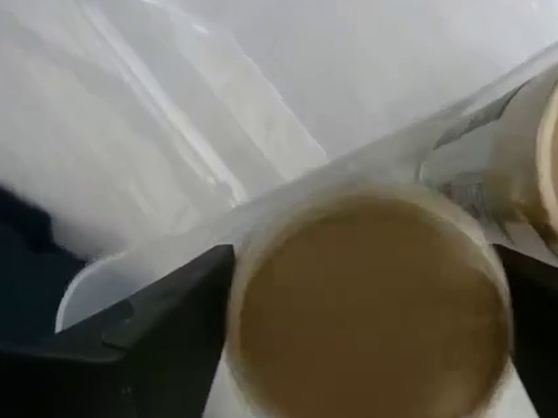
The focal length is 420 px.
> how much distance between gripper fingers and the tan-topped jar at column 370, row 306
~23 millimetres
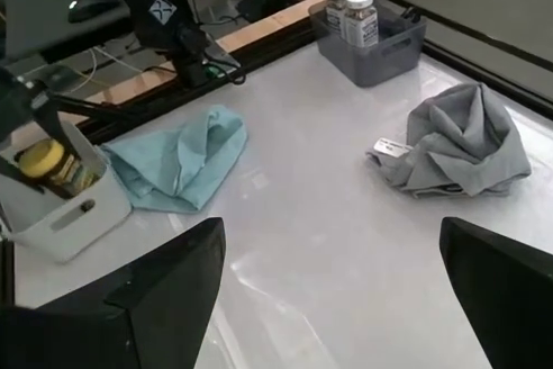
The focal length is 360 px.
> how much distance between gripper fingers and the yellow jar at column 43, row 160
~431 millimetres
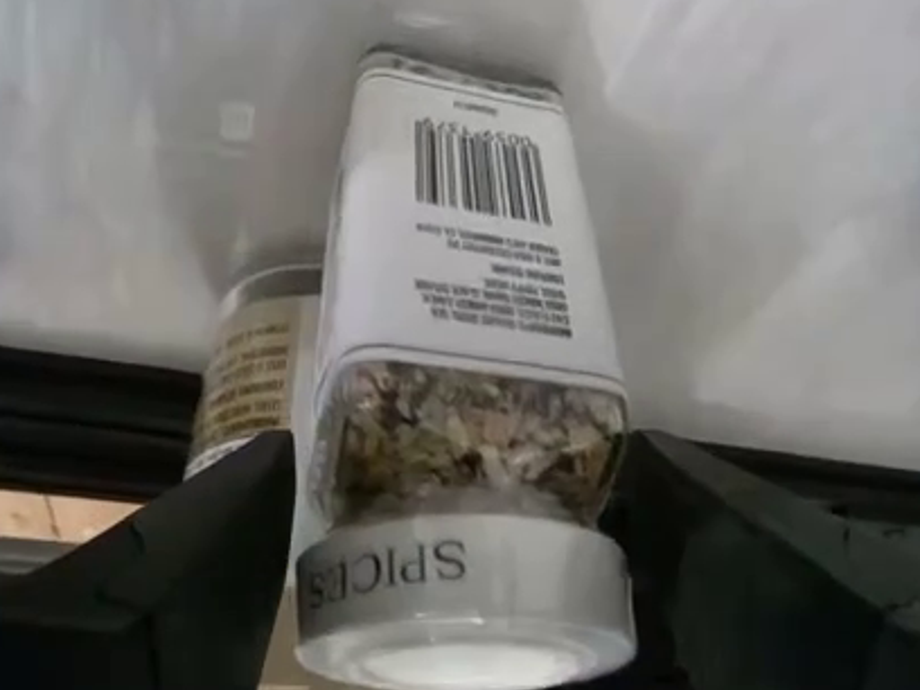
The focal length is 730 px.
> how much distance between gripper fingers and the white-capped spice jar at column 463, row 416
~21 millimetres
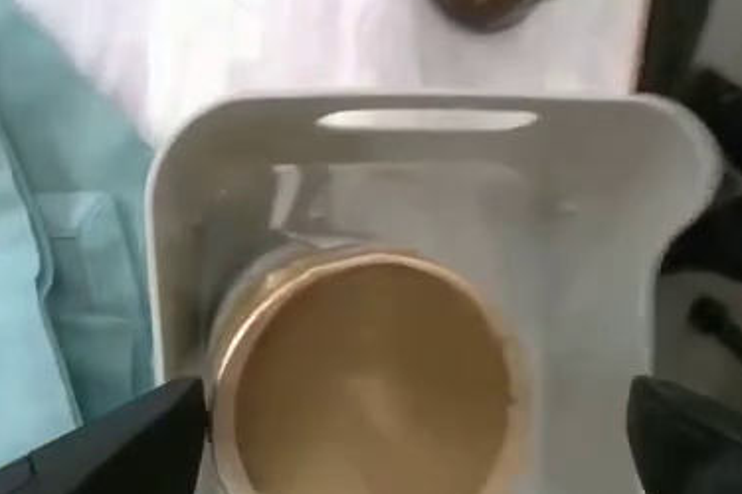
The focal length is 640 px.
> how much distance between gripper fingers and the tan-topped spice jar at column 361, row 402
~17 millimetres
